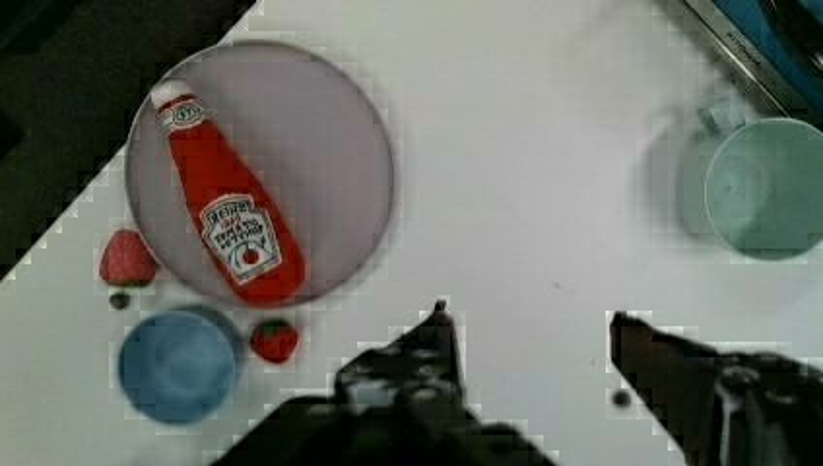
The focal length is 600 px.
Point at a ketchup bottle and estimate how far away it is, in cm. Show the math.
Location: (253, 265)
Endpoints: (189, 210), (251, 173)
Size in pixels = sqrt((251 - 189)^2 + (210 - 173)^2) = 72 px
Real size ≈ 6.1 cm
Depth = focal length * real size / size in pixels = 600 * 6.1 / 72 = 50.8 cm
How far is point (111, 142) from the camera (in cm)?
129.7
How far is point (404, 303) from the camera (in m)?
0.59
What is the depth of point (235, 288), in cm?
52.0
